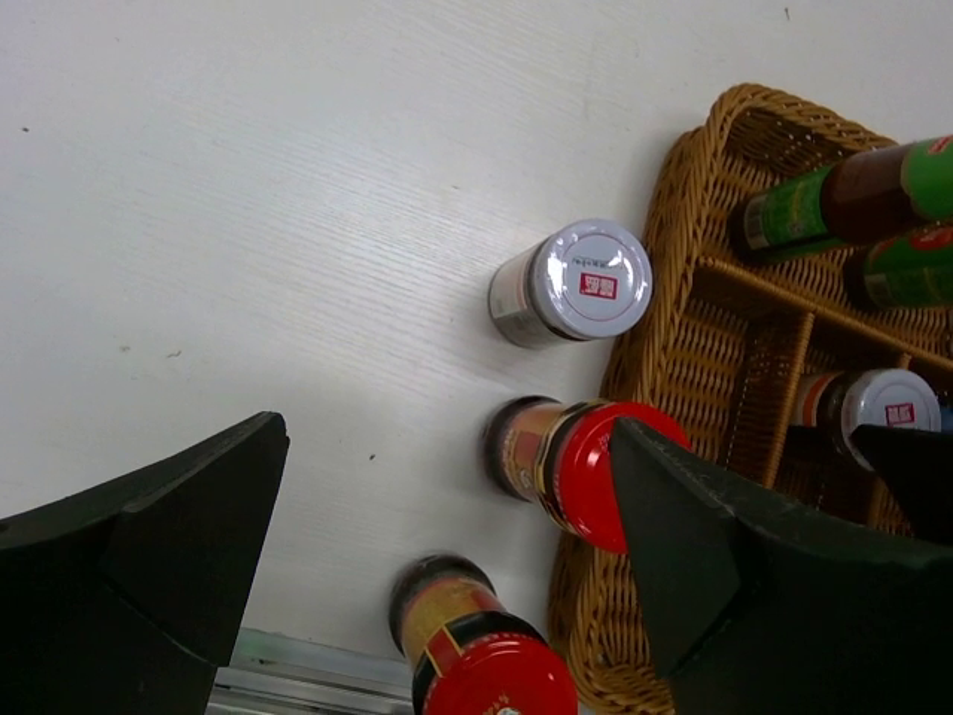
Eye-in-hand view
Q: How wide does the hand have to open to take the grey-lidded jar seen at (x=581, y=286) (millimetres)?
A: approx. 55 millimeters
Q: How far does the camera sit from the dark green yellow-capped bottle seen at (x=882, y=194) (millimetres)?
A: approx. 307 millimeters
